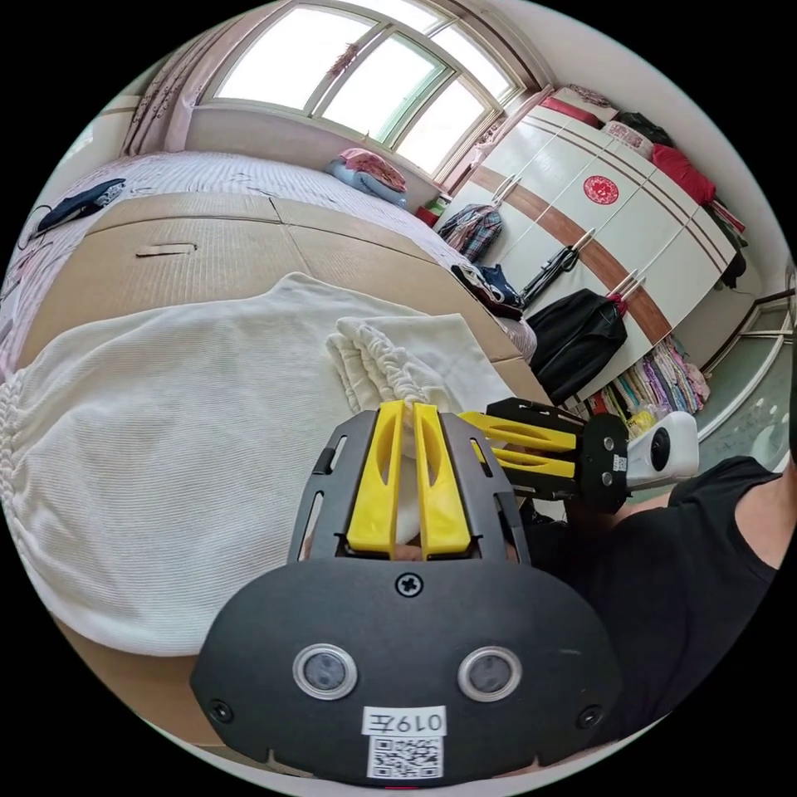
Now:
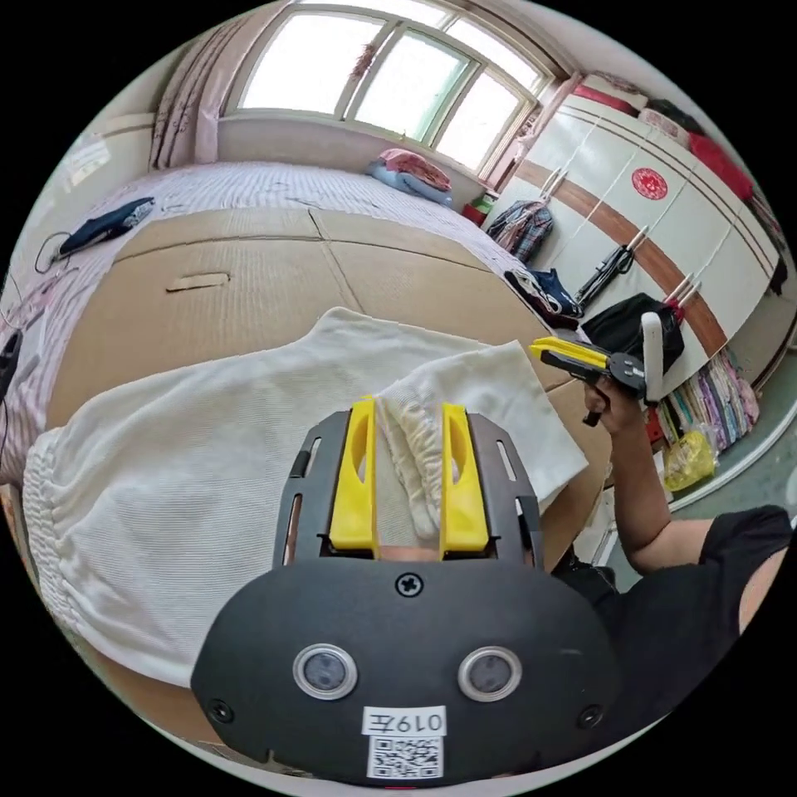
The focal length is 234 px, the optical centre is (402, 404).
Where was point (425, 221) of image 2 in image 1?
[378, 217]
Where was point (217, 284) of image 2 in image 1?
[184, 252]
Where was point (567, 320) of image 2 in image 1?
[510, 310]
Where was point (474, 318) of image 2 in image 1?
[420, 297]
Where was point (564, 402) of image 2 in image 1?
[508, 373]
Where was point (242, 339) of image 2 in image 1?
[207, 295]
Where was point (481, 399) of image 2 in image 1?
[427, 356]
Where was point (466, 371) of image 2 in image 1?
[411, 330]
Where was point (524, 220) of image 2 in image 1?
[474, 222]
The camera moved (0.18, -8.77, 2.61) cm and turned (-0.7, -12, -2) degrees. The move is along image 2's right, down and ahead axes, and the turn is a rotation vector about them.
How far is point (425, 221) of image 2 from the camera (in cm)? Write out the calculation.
In image 1: (378, 217)
Lens distortion: too large to triangulate
Estimated depth ~ 122.3 cm
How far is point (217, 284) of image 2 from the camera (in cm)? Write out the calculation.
In image 1: (184, 252)
Lens distortion: too large to triangulate
Estimated depth ~ 32.9 cm
